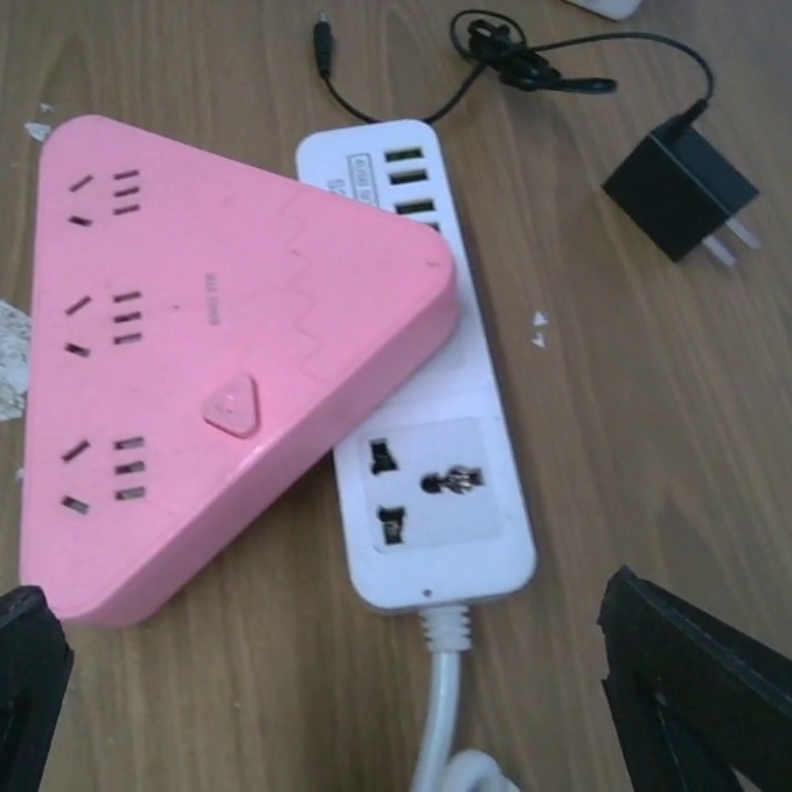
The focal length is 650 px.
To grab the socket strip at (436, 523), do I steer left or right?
Right, as far as I can tell.
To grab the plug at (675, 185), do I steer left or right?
Right, as far as I can tell.
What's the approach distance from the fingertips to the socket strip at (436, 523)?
The socket strip at (436, 523): 6.8cm.
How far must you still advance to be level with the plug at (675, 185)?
20.6cm along the approach axis.
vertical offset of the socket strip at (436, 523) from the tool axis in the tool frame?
Move the gripper 3.4cm down.
